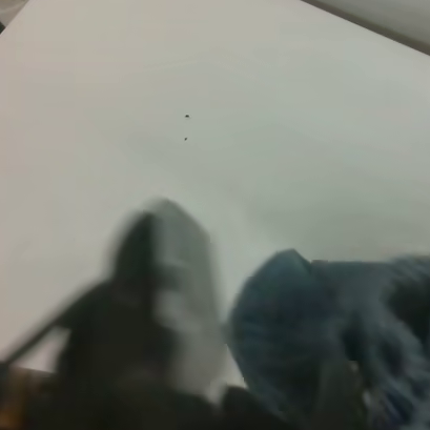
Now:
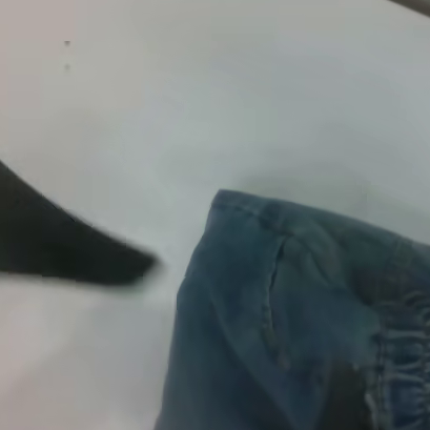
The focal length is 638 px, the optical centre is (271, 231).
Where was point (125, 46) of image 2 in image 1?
[238, 122]
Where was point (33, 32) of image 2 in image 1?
[154, 106]
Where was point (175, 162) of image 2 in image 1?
[278, 231]
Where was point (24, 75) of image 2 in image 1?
[144, 144]
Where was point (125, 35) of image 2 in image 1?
[238, 111]
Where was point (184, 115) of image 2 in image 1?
[290, 187]
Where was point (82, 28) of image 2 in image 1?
[199, 104]
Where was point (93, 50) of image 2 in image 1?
[207, 124]
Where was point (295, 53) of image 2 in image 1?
[401, 132]
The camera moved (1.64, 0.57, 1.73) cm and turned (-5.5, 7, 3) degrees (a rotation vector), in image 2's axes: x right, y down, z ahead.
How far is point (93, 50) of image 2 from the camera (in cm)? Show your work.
In image 1: (207, 124)
Lens distortion: small
Without the rotation = (207, 124) rotated by (5.5, -7, -3) degrees = (117, 63)
Disparity in x = 117 - 93 = 24 px
Pixels from centre = 117 - 271 = -154 px
Depth = (focal length × move right - pixels from centre × move ahead) / disparity = (638 × 1.64 - (-154) × 1.73) / 24 = (1046.32 - (-266.42)) / 24 = 1312.74 / 24 = 54.7 cm
